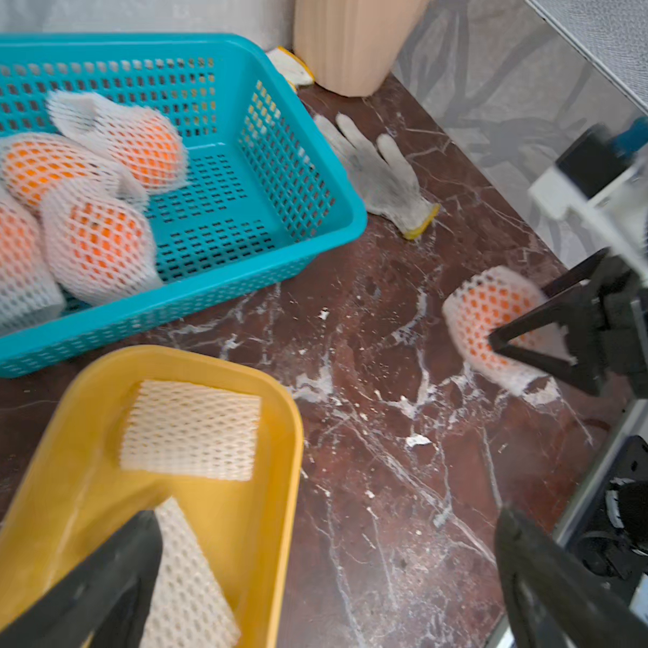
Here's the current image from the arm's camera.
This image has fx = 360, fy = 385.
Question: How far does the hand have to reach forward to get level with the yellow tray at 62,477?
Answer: Something like 111 millimeters.

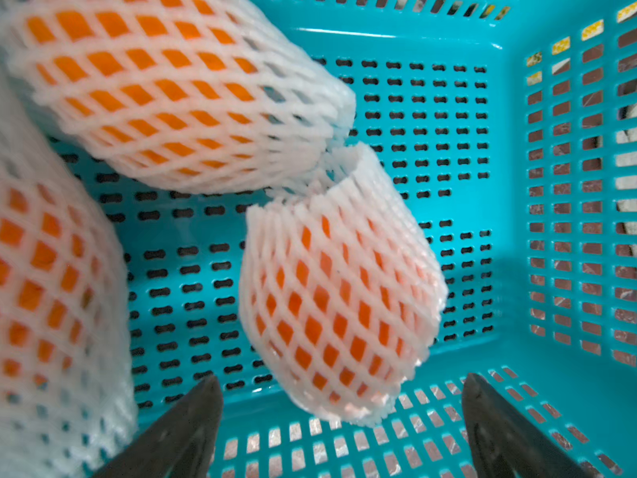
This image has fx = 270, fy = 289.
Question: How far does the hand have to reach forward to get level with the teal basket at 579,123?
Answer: Something like 95 millimeters.

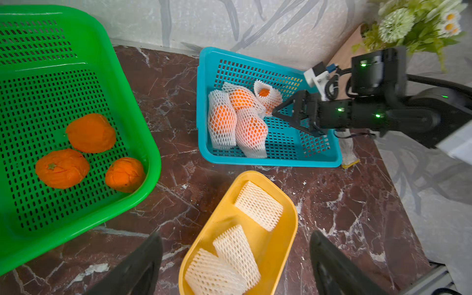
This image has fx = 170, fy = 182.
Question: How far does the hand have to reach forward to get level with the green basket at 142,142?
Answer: Something like 190 millimeters.

